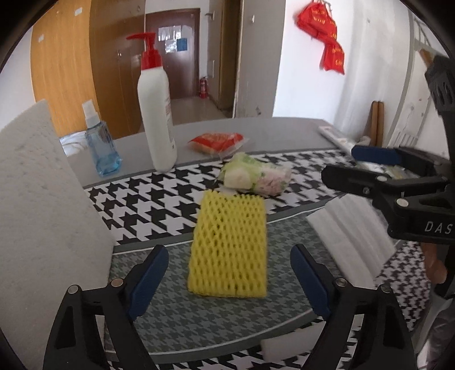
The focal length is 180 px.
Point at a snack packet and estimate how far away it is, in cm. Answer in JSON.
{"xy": [217, 141], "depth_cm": 26.8}
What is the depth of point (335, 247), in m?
0.161
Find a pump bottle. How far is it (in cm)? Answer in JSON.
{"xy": [156, 114], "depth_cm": 18.3}
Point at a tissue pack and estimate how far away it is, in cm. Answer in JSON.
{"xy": [256, 178], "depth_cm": 20.4}
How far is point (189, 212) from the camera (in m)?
0.199
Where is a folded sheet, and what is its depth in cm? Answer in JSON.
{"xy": [350, 239], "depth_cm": 16.6}
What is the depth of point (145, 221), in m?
0.186
